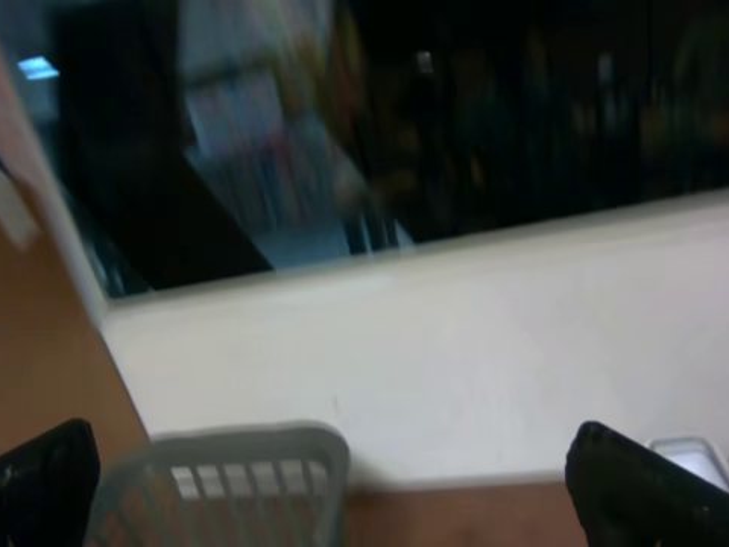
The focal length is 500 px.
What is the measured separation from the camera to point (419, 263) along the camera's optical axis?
0.672 metres

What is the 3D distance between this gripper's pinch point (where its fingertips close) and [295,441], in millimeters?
465

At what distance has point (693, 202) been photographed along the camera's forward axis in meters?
0.619

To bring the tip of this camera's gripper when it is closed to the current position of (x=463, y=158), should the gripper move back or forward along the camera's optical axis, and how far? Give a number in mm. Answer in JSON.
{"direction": "forward", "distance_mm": 536}

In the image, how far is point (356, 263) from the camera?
2.299ft

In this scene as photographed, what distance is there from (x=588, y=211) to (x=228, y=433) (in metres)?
0.515

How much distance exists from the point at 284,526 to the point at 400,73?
0.559 meters

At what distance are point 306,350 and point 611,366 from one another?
16.61 inches

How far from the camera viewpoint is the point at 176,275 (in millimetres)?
758

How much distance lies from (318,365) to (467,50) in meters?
0.465

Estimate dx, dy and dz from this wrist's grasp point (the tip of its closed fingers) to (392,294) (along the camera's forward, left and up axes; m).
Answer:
(0.585, -0.045, 0.006)

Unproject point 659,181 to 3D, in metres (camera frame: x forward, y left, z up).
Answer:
(0.614, -0.353, 0.110)

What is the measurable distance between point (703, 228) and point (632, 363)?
195 mm

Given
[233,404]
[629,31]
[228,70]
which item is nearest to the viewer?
[629,31]

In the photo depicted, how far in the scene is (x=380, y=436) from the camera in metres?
0.768

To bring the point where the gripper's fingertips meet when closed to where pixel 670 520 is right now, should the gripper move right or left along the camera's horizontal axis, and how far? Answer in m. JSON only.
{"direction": "right", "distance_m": 0.050}

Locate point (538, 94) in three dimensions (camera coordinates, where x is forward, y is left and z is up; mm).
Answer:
(591, -202, 209)

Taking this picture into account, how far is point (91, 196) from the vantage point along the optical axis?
2.362 feet

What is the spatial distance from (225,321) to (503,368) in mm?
406

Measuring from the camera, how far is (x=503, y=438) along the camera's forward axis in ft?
2.446

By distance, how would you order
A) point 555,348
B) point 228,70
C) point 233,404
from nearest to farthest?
point 228,70 → point 555,348 → point 233,404

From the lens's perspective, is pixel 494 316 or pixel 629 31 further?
pixel 494 316

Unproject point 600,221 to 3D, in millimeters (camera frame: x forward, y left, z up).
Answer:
(637, -294, 65)

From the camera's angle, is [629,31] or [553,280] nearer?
[629,31]

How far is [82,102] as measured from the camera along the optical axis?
66.2cm

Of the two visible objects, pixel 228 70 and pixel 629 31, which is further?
pixel 228 70

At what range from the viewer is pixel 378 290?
681 millimetres
